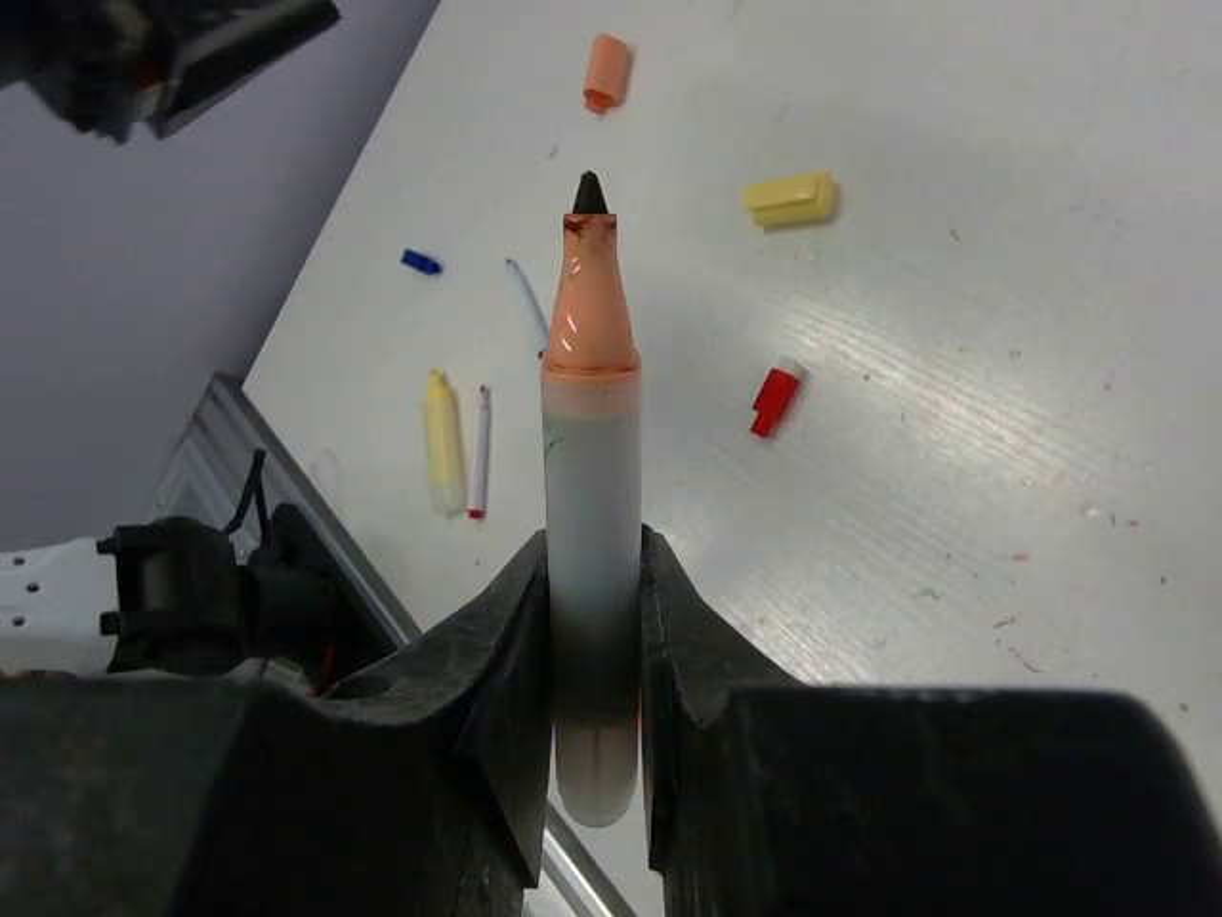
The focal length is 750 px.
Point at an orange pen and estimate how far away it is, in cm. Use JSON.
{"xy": [590, 440], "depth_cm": 10.5}
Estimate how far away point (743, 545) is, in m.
0.374
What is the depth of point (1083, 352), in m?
0.304
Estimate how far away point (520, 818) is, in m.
0.086
